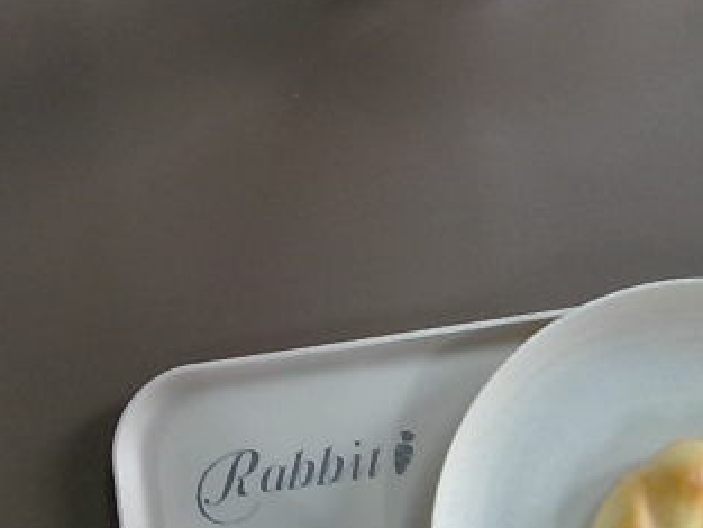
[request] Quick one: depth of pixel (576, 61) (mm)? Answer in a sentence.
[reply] The distance between the lens and pixel (576, 61) is 439 millimeters.
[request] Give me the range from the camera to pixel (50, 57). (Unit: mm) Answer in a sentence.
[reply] The camera sees pixel (50, 57) at a depth of 436 millimeters.
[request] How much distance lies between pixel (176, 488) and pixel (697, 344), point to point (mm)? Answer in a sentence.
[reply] Measured point to point, pixel (176, 488) and pixel (697, 344) are 207 millimeters apart.
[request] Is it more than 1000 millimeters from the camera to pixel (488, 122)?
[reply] No.
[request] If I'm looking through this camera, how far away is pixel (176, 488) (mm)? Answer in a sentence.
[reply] Pixel (176, 488) has a depth from the camera of 401 millimeters.
